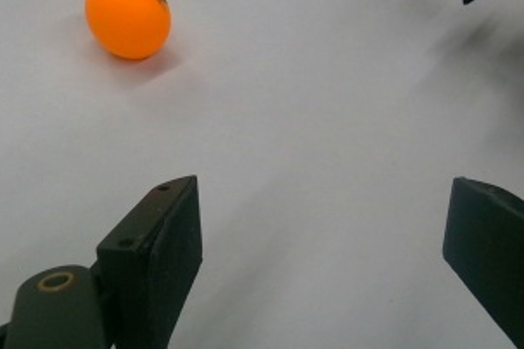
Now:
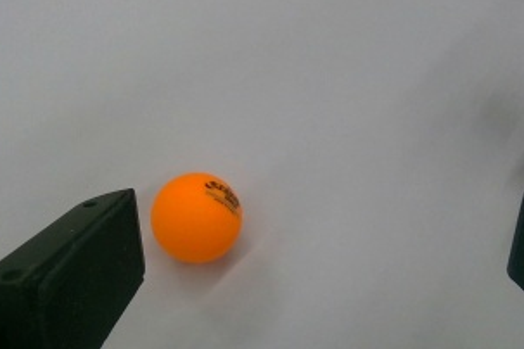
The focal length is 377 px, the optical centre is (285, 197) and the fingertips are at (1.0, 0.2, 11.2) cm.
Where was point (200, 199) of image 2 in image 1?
out of view
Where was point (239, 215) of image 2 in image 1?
[167, 11]
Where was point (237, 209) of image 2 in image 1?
[165, 4]
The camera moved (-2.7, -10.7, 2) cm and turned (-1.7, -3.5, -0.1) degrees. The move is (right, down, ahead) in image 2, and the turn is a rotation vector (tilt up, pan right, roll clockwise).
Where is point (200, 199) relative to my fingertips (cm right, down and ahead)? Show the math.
Same point in image 1: out of view, so can't triangulate
Depth by eye ~ 15.6 cm
Right of the camera = (x - centre x) * depth / focal length = (200 - 285) * 15.6 / 377 = -3.5 cm
Down from the camera = (y - centre y) * depth / focal length = (199 - 197) * 15.6 / 377 = 0.1 cm
Offset = (right, down, depth) - fingertips = (-3.5, 0.1, 15.6) - (1.0, 0.2, 11.2) = (-4.5, -0.1, 4.4) cm
Between the fingers? no
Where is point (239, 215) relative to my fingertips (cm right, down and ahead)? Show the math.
Same point in image 1: (167, 11)
Lens distortion: small
With the camera's turn undone = (167, 11) rotated by (1.7, 3.5, 0.1) degrees = (191, 0)
Shift in y = 0 - 215 = -215 px
Pixels from centre = 0 - 197 = -197 px
Depth = (focal length * move down - pixels from centre * move ahead) / shift = (377 * (-10.7) - (-197) * 2) / (-215) = (-4033.9 - (-394)) / (-215) = -3639.9 / (-215) = 16.9 cm
Right of the camera = (x - centre x) * depth / focal length = (239 - 285) * 16.9 / 377 = -2.1 cm
Down from the camera = (y - centre y) * depth / focal length = (215 - 197) * 16.9 / 377 = 0.8 cm
Offset = (right, down, depth) - fingertips = (-2.1, 0.8, 16.9) - (1.0, 0.2, 11.2) = (-3.1, 0.6, 5.7) cm
Between the fingers? no
